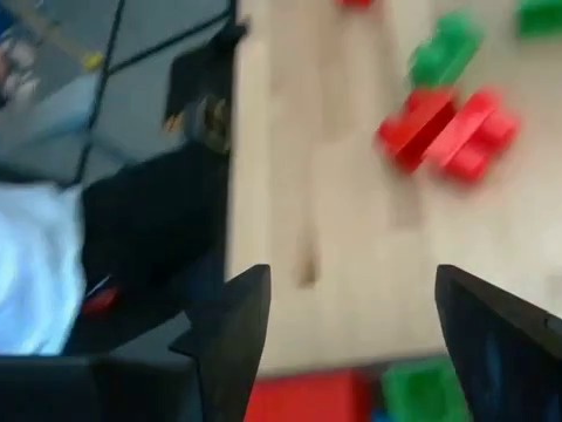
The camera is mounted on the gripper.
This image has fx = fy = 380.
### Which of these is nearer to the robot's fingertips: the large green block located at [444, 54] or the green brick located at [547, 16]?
large green block

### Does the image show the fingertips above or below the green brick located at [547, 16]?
below

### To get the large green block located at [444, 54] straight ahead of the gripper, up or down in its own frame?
up

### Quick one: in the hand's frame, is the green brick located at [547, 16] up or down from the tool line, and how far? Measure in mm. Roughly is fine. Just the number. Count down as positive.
-95

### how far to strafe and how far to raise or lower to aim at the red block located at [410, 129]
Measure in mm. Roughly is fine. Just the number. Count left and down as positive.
[-58, -15]

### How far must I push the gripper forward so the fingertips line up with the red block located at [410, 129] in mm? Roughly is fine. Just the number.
194

